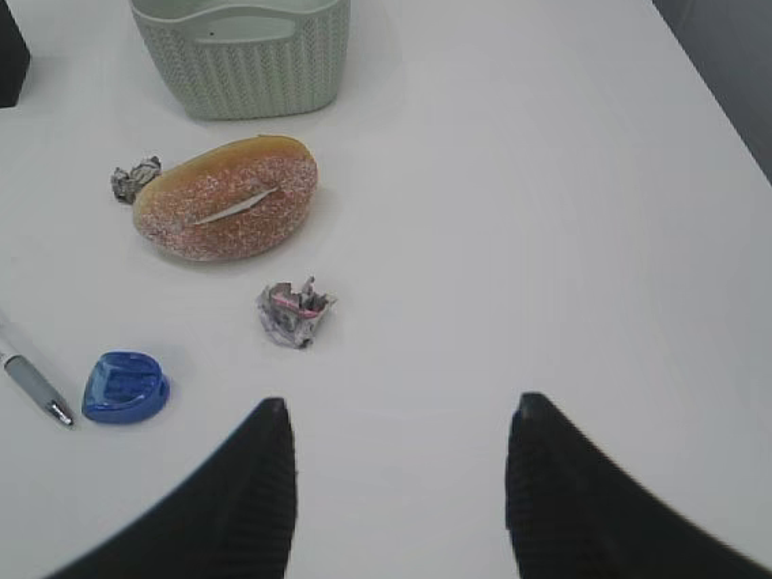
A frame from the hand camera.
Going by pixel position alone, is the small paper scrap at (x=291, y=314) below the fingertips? no
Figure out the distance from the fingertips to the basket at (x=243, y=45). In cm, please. 38.6 centimetres
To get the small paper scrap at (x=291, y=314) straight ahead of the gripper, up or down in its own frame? down
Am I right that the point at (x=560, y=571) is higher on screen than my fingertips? no
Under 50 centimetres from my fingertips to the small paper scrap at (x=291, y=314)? yes
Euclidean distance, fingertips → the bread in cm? 30.2 centimetres
